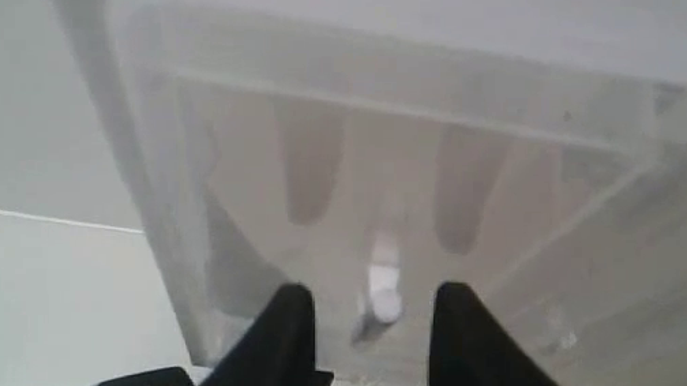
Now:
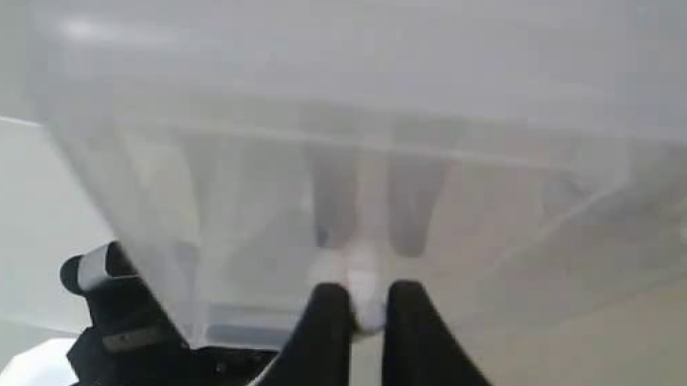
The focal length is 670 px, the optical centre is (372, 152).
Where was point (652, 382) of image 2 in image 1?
out of view
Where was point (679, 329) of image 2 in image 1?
out of view
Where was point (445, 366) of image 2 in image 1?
on the gripper
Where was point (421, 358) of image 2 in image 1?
on the gripper
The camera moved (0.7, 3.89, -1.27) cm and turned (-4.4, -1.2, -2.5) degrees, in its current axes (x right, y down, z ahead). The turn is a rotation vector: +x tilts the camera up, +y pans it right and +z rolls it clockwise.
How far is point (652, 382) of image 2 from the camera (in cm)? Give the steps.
In image 1: out of view, so can't triangulate
Depth by eye ≈ 32.8 cm
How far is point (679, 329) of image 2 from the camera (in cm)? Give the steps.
In image 1: out of view, so can't triangulate
Depth by eye ≈ 31.5 cm
